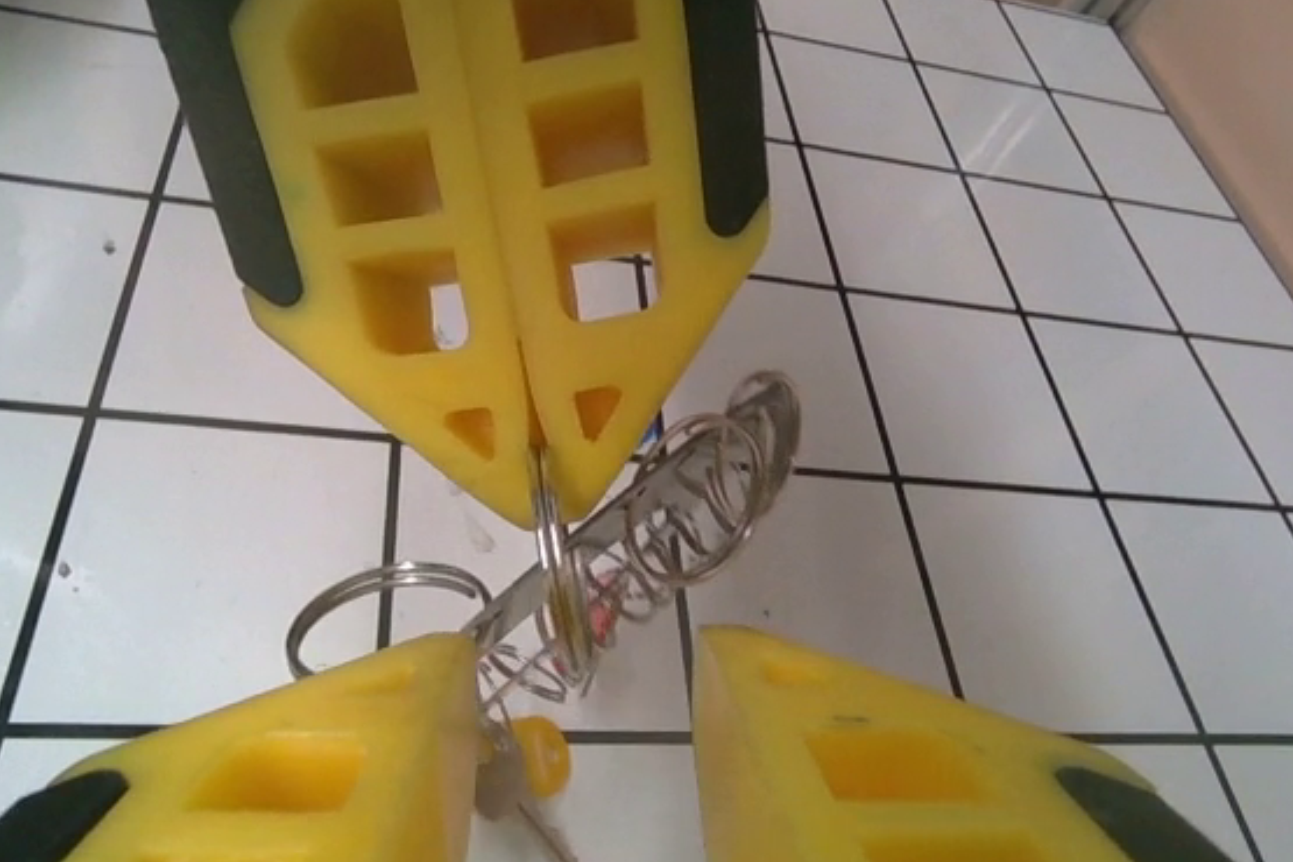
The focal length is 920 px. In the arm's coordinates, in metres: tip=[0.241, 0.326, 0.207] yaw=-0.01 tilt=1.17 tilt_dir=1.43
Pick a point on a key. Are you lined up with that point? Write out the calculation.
Key: pixel (504, 795)
Where the gripper would land if lowered straight down: below the picture
Gap right in the picture ~ 0.034 m
Gap up in the picture ~ 0.034 m
Picture right, in the arm's axes = (cos(yaw), sin(yaw)) = (cos(-0.01), sin(-0.01)) = (1.000, -0.010)
Picture up, in the arm's axes = (-sin(yaw), cos(yaw)) = (0.010, 1.000)
Move = gap right * picture right + gap up * picture up = 0.034 * (1.000, -0.010) + 0.034 * (0.010, 1.000) = (0.034, 0.034) m
New position = tip + move = (0.241, 0.326) + (0.034, 0.034) = (0.275, 0.360) m
Distance to move = sqrt(0.034**2 + 0.034**2) = 0.048 m
Lined up (within 0.02 m)? 0.048 >= 0.02, so no
